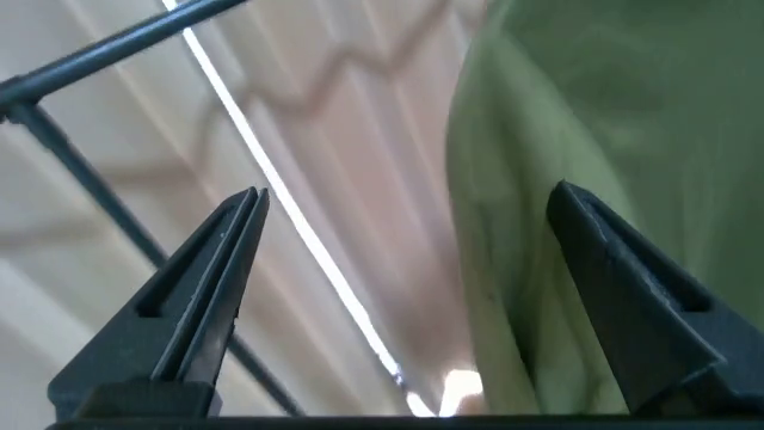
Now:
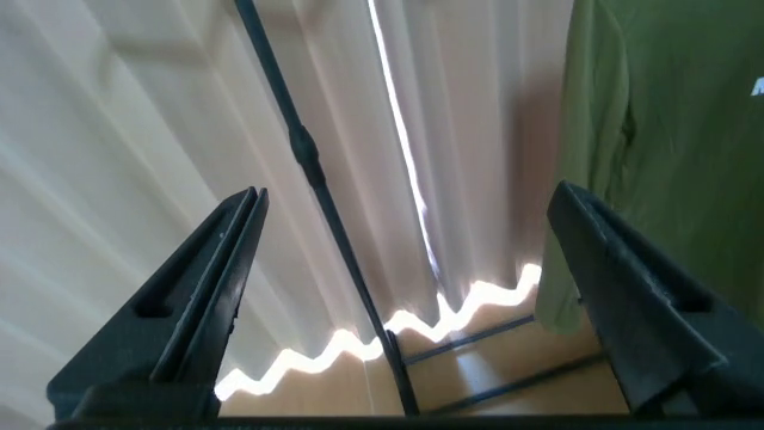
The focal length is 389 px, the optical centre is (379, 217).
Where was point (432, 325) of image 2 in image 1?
out of view
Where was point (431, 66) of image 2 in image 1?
[327, 180]
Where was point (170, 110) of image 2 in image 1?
[48, 284]
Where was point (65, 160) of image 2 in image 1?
out of view
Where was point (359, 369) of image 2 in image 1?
out of view
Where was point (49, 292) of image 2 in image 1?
out of view
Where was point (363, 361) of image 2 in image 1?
out of view
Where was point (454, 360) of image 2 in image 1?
out of view
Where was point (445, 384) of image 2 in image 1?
out of view
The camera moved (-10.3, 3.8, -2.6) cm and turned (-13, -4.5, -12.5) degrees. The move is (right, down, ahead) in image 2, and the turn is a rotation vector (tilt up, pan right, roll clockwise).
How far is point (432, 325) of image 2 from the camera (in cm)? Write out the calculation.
In image 1: out of view, so can't triangulate
Estimated depth ~ 119.4 cm
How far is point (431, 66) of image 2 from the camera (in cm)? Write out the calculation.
In image 1: (327, 180)
Lens distortion: small
Corrected for the turn = (327, 180) rotated by (13, 4.5, 12.5) degrees = (375, 81)
Shift in x = 375 - 431 = -56 px
Pixels from centre = 375 - 379 = -4 px
Depth = (focal length * move right - pixels from centre * move ahead) / shift = (389 * (-10.3) - (-4) * (-2.6)) / (-56) = (-4006.7 - 10.4) / (-56) = -4017.1 / (-56) = 71.7 cm
